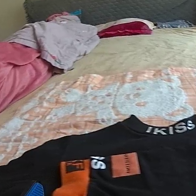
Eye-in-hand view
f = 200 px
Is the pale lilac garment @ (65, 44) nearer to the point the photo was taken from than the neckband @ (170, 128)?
No.
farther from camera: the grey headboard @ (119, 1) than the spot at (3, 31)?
No.
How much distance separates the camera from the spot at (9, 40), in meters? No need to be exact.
0.88 meters.
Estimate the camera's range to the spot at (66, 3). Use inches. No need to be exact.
80 inches.
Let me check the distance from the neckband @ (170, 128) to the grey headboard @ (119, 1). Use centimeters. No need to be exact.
189 centimeters.
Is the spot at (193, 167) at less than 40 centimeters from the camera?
Yes.
